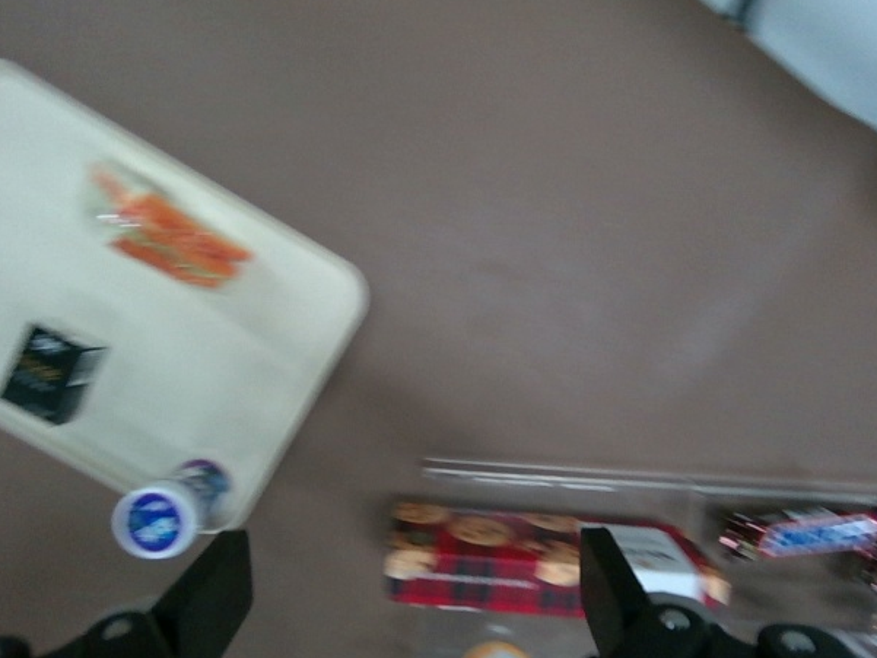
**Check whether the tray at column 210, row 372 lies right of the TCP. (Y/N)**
N.

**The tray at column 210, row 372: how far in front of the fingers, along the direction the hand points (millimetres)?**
328 millimetres.

